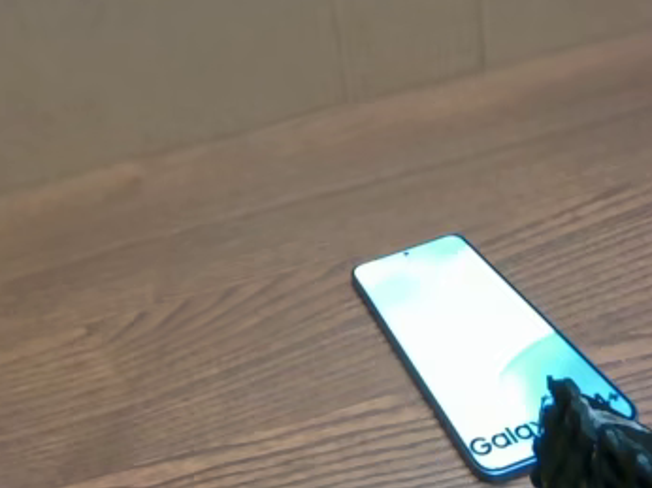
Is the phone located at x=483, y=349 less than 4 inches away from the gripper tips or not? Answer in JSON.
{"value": false}
